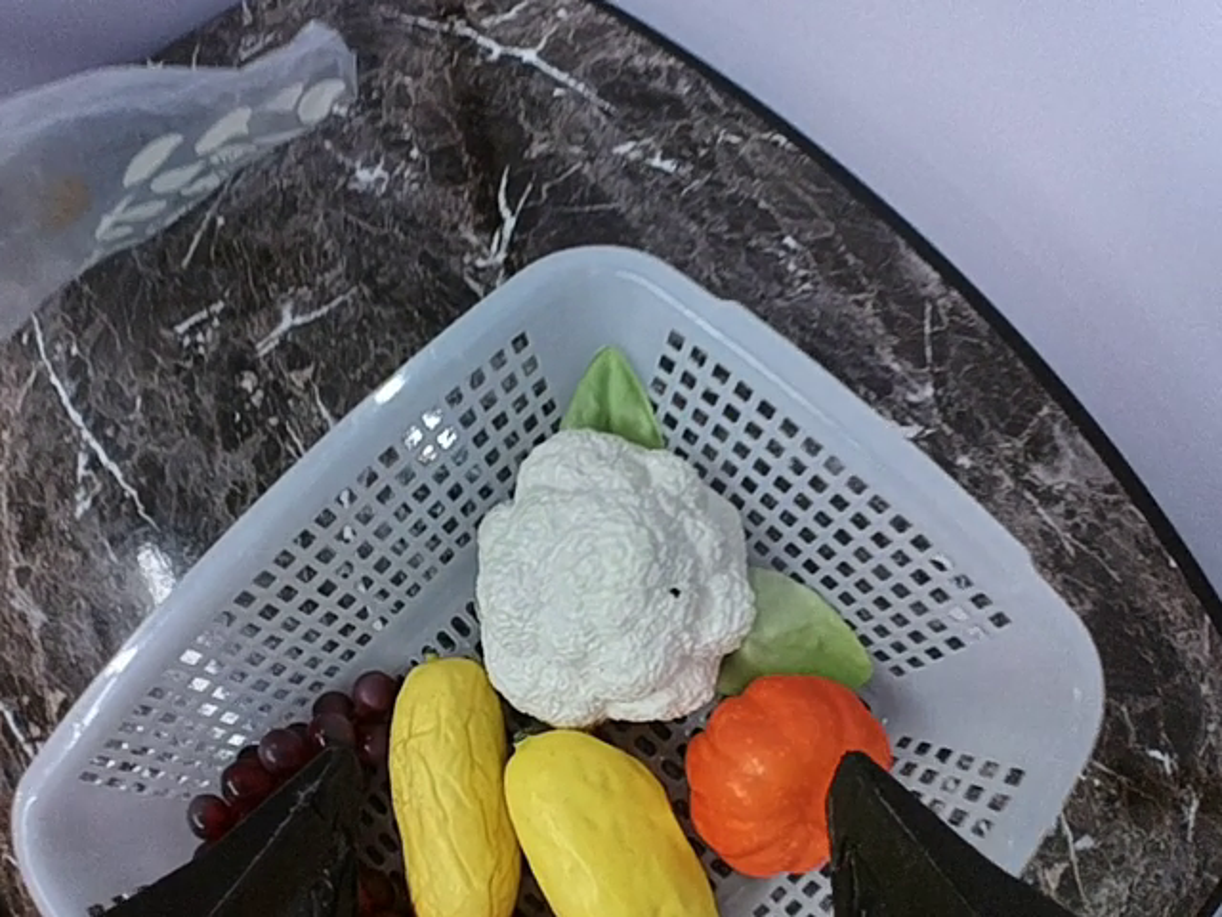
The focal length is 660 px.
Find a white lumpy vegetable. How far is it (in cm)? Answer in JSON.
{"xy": [613, 591], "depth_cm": 21.0}
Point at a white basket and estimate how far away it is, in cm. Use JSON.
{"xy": [340, 577], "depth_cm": 23.4}
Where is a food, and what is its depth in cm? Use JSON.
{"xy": [608, 851], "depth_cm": 20.0}
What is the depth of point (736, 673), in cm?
25.3
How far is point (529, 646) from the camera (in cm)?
22.7
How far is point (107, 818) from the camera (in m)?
0.185
